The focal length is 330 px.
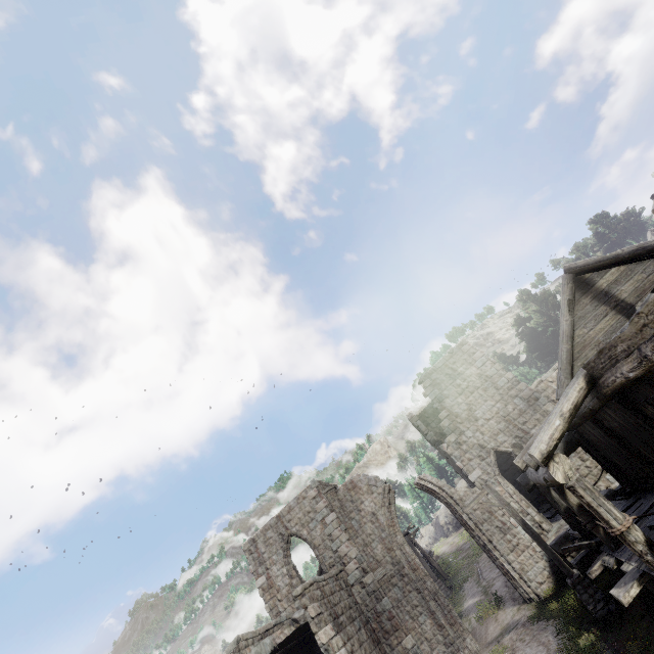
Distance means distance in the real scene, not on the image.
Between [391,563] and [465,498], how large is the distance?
16.9 ft

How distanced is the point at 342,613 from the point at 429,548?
69316mm

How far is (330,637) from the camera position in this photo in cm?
1250

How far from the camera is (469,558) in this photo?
29125 millimetres

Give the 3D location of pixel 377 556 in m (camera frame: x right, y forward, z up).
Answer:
(2.70, 17.47, -12.26)

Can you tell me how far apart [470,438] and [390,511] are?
6.06m

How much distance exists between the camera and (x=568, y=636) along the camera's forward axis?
11062 mm

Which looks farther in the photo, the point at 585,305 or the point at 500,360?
the point at 500,360

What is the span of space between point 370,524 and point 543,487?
10622mm

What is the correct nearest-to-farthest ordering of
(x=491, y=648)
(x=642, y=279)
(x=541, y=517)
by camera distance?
(x=642, y=279) < (x=491, y=648) < (x=541, y=517)

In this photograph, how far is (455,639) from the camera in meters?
14.7

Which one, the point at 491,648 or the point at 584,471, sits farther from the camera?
the point at 584,471

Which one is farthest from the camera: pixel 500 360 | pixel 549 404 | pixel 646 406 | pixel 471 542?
pixel 500 360

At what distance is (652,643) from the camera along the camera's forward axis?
27.9 ft

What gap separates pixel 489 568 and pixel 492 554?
9.35 m

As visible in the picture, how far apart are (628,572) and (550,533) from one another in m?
10.4

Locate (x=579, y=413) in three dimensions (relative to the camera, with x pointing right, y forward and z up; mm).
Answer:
(7360, 9516, -2513)

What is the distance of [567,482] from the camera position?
7168mm

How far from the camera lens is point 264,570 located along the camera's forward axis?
18.9 meters

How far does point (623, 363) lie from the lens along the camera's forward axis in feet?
20.9

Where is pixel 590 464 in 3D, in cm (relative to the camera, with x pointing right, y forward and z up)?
(1291, 1605, -674)

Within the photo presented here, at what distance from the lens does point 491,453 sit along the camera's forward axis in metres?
17.8

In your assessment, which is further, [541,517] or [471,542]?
[471,542]
